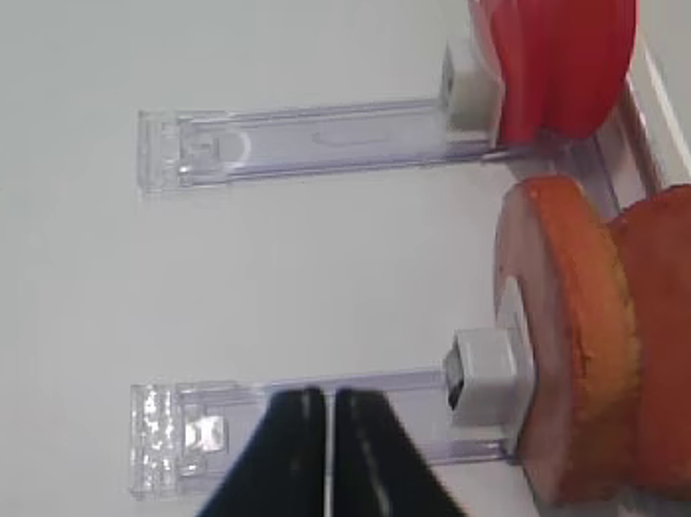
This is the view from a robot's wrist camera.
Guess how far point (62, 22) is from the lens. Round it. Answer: 45 centimeters.
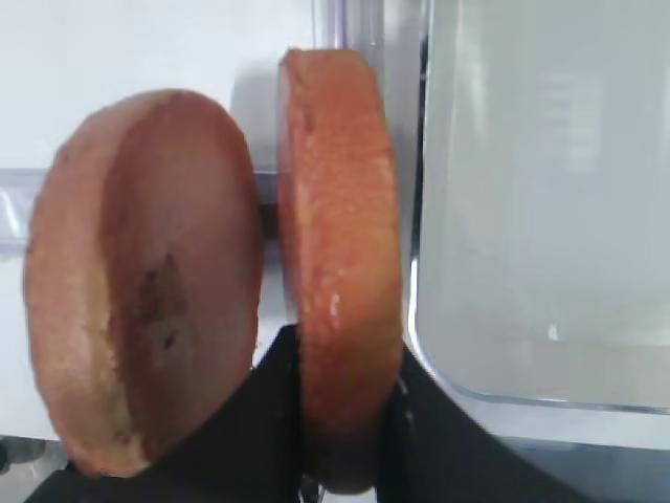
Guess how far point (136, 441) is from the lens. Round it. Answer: 10 centimeters.
